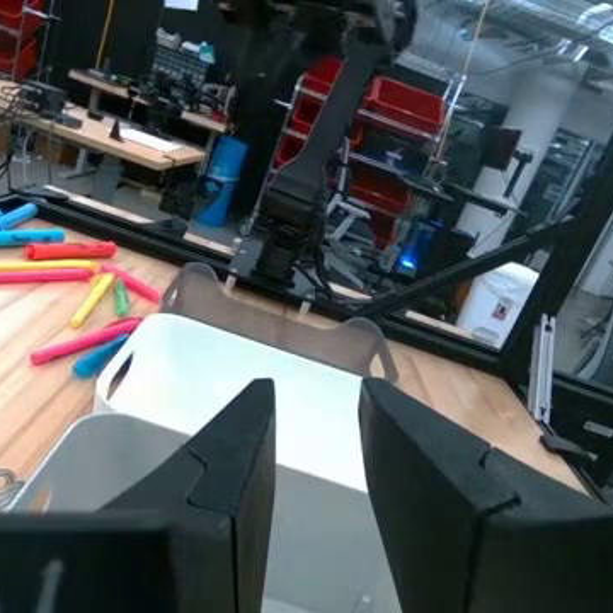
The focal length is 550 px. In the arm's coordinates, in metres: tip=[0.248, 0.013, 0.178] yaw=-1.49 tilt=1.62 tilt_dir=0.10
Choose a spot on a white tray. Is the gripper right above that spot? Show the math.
White tray: at (186, 363)
Spot straight below the gripper: below the image
Error right in the image ≈ -0.034 m
Error up in the image ≈ 0.241 m
Image right, in the arm's axes = (cos(yaw), sin(yaw)) = (cos(-1.49), sin(-1.49)) = (0.081, -0.997)
Image up, in the arm's axes = (-sin(yaw), cos(yaw)) = (0.997, 0.081)
Move = error right · image right + error up · image up = -0.034 · (0.081, -0.997) + 0.241 · (0.997, 0.081) = (0.238, 0.053) m
New position = tip + move = (0.248, 0.013) + (0.238, 0.053) = (0.486, 0.066) m
Distance to move = √(0.238² + 0.053²) = 0.244 m
Lined up (within 0.02 m)? 0.244 ≥ 0.02, so no
